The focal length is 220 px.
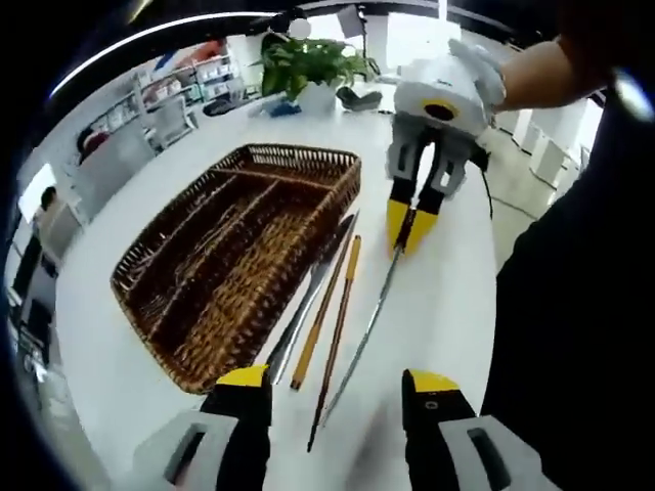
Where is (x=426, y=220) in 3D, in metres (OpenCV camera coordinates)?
(0.082, -0.042, 0.188)

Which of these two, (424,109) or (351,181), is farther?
(351,181)

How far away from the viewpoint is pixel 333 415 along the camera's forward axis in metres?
0.15

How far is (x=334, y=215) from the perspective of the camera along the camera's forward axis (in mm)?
254

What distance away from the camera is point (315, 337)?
0.19 metres

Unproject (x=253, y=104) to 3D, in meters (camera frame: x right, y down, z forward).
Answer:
(-0.494, -0.923, 0.914)

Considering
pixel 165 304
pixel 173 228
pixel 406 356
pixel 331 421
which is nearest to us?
pixel 331 421

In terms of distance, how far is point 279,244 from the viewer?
251 millimetres

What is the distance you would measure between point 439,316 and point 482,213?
0.21 m

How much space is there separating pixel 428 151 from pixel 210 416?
0.54 m

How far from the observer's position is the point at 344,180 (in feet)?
0.82

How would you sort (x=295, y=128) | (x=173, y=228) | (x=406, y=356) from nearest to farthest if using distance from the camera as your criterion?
1. (x=406, y=356)
2. (x=173, y=228)
3. (x=295, y=128)

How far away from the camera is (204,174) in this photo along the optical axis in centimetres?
29.7

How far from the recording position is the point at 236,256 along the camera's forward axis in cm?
23.4

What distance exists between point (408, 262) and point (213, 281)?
0.724ft

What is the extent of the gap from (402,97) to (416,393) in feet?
0.62

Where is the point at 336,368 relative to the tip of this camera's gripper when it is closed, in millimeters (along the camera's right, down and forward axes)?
(0, 40, 48)

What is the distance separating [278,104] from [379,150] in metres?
0.54

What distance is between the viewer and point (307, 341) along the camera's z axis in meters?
0.19

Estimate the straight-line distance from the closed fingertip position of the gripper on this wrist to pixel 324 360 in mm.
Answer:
63

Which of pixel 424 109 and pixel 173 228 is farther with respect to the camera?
pixel 173 228

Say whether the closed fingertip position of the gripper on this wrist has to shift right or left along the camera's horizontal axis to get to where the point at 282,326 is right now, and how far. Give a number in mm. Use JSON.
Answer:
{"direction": "left", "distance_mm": 51}

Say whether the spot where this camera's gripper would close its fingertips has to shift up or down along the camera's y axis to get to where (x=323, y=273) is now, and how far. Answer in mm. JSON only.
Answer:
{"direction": "up", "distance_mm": 41}

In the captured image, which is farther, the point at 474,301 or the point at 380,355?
the point at 474,301

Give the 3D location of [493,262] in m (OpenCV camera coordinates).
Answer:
(0.206, -0.003, 0.234)

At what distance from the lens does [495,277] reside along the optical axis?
22.0 cm

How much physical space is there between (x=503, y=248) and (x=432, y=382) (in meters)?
1.54
